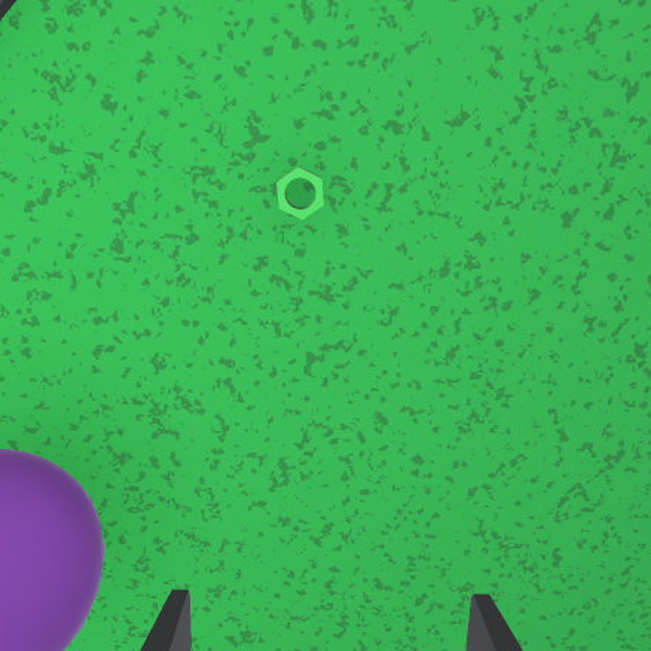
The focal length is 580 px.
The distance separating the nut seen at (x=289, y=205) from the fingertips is 0.10m.
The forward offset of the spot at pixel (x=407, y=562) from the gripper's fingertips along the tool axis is 0.08m.
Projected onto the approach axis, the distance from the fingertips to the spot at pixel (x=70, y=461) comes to 0.08m.
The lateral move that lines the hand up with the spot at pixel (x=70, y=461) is 0.08m to the left.
